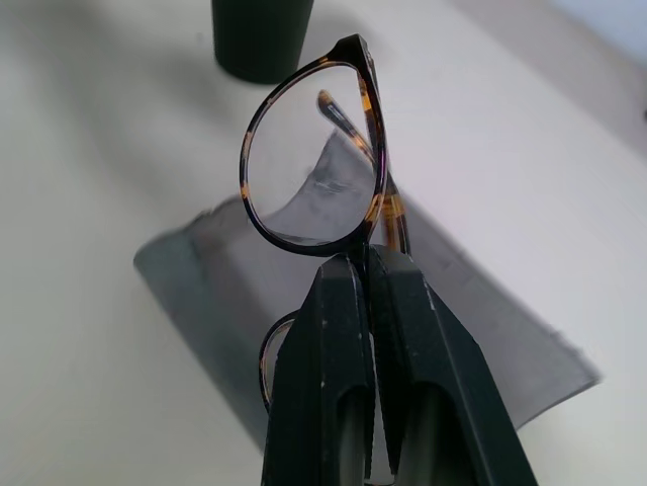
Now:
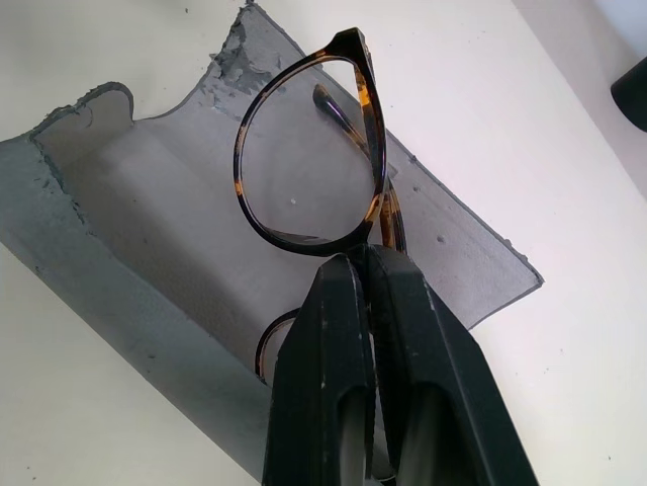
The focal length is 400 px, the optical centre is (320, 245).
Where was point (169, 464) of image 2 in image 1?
out of view
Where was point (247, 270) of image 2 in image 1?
hidden
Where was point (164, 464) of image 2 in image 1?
out of view
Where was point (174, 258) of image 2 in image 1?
hidden
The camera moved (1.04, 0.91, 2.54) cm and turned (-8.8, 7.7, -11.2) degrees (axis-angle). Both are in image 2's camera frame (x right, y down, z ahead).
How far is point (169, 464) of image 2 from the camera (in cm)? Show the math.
Match in image 1: out of view, so can't triangulate
Estimated depth ≈ 10.4 cm
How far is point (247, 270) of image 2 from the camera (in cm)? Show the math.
Match in image 1: hidden, so can't triangulate
Estimated depth ≈ 14.3 cm
